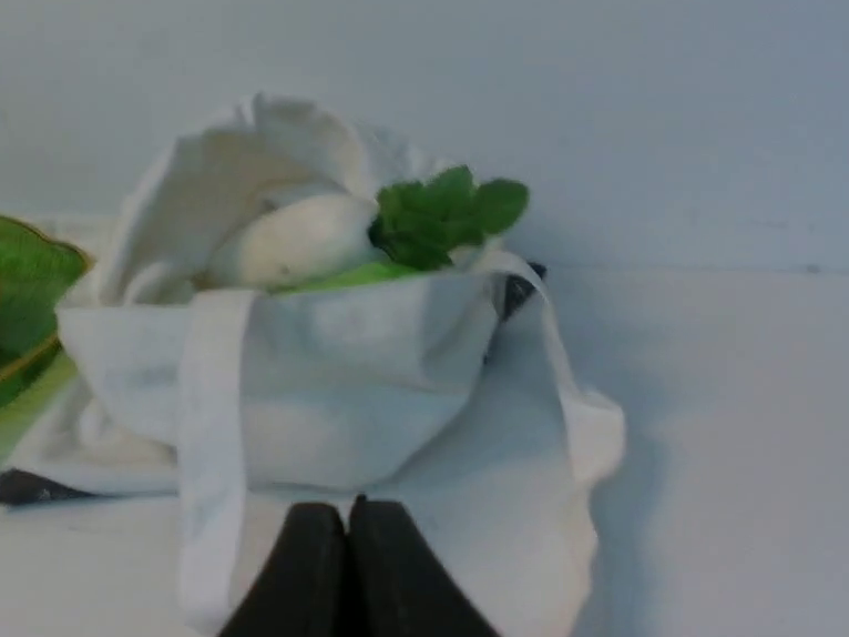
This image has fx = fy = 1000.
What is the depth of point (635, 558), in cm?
36.7
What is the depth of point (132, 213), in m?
0.455
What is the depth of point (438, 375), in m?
0.414
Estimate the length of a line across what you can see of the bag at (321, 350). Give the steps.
True size ≈ 21.3 cm
Endpoints: (90, 492), (500, 241)
Size in pixels = √((500 − 90)² + (492 − 241)²) = 481 px
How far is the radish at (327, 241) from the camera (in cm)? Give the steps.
True size ≈ 15.9 cm
Endpoints: (209, 265), (527, 201)
Size in pixels = √((527 − 209)² + (265 − 201)²) = 324 px
Depth = focal length × true size / size in pixels = 1000 × 15.9 / 324 = 49.1 cm
